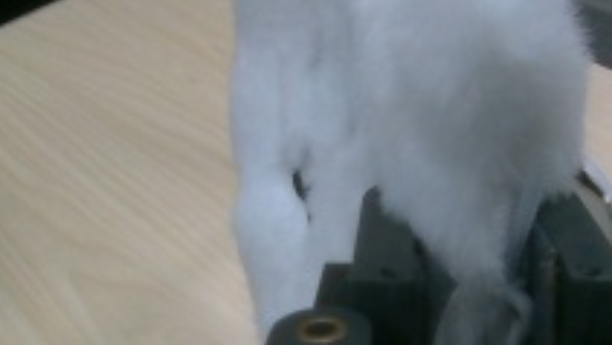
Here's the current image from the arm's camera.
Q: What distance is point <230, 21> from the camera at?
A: Roughly 538 millimeters.
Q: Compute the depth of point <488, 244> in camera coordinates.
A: Maybe 84 millimeters.
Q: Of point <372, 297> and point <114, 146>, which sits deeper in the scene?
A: Point <114, 146> is the more distant one.
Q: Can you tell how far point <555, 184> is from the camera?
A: Looks like 86 millimeters.
